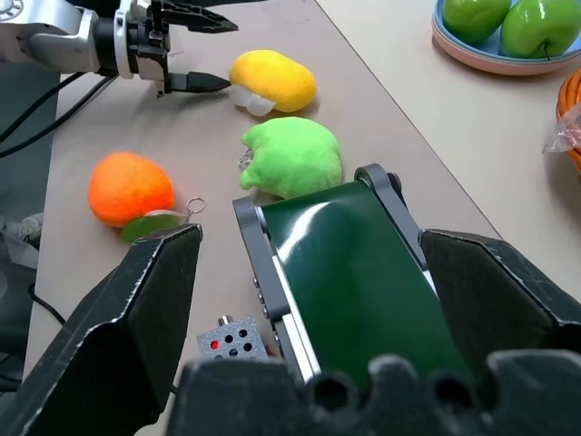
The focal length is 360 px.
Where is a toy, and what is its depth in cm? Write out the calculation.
Position in the image: (271, 81)
Edge pixels: (231, 83), (315, 83)
Size in the image = 315 - 231 = 84 px
Physical size ~ 9.4 cm
Depth = focal length * physical size / size in the image = 360 * 9.4 / 84 = 40.3 cm
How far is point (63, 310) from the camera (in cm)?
29.0
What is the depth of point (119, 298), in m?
0.061
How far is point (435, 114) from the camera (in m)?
0.404
